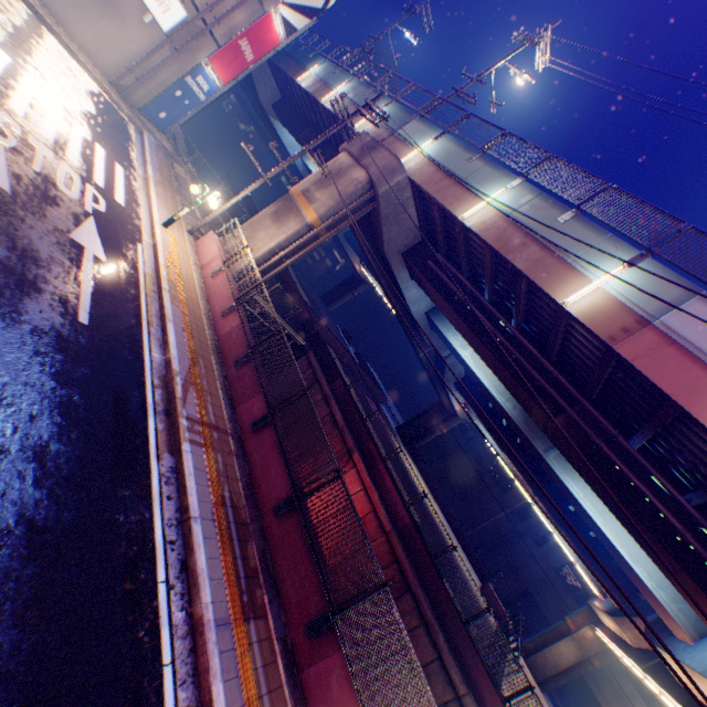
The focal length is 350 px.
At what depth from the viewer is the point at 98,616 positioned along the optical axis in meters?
4.36

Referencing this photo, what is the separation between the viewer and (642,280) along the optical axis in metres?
9.42

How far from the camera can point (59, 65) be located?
13789 mm

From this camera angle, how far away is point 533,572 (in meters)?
39.6

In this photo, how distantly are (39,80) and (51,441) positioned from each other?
13363 mm

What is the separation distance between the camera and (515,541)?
43312mm

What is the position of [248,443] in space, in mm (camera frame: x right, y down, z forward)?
(-2751, 2348, 9219)

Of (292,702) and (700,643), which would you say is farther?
(700,643)

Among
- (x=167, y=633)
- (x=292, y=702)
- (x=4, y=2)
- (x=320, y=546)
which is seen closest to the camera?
(x=167, y=633)

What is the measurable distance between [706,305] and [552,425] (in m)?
5.28

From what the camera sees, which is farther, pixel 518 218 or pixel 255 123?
pixel 255 123

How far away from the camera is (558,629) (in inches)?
1136

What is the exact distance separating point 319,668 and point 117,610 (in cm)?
377

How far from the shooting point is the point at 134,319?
28.1 ft

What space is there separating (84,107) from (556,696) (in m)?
56.8

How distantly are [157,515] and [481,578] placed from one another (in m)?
35.5

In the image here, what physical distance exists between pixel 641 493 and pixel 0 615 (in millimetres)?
13265

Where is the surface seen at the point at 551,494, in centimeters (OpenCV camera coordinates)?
(1388, 986, 2475)

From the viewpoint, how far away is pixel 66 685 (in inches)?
147

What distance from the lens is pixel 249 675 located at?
5504 millimetres

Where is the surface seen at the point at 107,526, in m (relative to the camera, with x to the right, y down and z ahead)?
(-3.55, 2.50, 5.11)

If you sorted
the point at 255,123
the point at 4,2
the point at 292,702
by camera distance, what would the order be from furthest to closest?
the point at 255,123, the point at 4,2, the point at 292,702

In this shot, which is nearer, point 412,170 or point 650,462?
point 650,462
